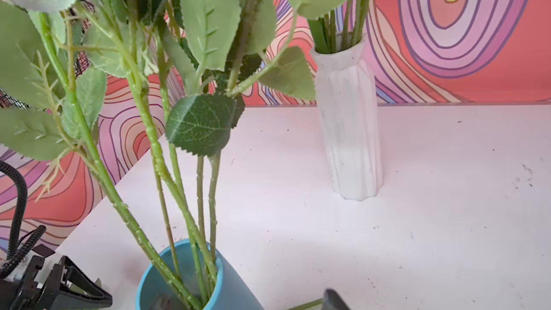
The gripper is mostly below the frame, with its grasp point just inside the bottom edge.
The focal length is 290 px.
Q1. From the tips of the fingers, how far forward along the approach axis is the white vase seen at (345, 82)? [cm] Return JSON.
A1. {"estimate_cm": 30.4}

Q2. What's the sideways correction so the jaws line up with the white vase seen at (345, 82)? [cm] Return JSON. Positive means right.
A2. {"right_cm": 12.8}

